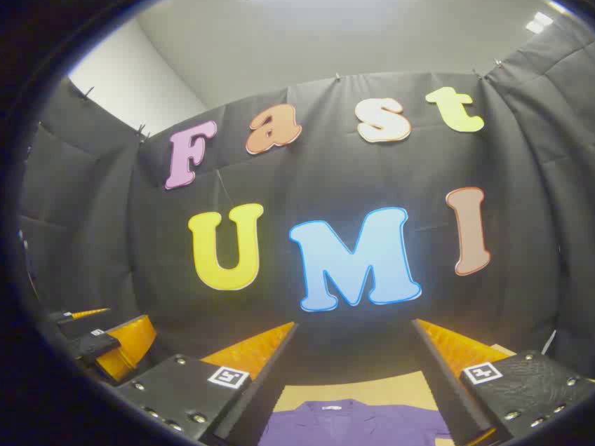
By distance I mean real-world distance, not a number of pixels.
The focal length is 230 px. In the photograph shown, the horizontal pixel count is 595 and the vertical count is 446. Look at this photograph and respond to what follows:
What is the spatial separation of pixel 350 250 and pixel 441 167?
0.47m

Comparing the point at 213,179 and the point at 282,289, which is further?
the point at 213,179

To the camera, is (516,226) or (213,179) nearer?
(516,226)

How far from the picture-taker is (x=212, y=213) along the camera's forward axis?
801mm

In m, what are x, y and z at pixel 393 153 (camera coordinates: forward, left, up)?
(0.721, -0.336, 0.287)

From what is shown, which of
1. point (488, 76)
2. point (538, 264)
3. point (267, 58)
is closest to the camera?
point (538, 264)

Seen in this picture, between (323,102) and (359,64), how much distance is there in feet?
3.63

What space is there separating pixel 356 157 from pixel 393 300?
1.834 feet

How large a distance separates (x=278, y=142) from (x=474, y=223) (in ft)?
2.65

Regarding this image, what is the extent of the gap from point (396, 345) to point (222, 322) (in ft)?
1.92

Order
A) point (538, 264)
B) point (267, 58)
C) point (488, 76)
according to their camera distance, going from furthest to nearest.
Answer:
point (267, 58) → point (488, 76) → point (538, 264)

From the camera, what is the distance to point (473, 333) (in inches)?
19.73

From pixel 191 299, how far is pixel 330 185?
69.2 centimetres

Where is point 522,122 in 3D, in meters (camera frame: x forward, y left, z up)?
(0.539, -0.992, 0.557)

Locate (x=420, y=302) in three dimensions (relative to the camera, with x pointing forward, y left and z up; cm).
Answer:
(56.0, -35.3, -27.7)

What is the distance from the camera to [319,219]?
2.317 feet

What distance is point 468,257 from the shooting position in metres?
0.54

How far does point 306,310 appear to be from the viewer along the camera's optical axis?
63.9cm

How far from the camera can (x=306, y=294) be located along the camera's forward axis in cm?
64.8

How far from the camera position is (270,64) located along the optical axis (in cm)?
153.9

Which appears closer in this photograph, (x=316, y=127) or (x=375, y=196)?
(x=375, y=196)

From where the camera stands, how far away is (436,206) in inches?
24.13

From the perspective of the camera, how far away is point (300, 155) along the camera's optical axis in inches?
32.04
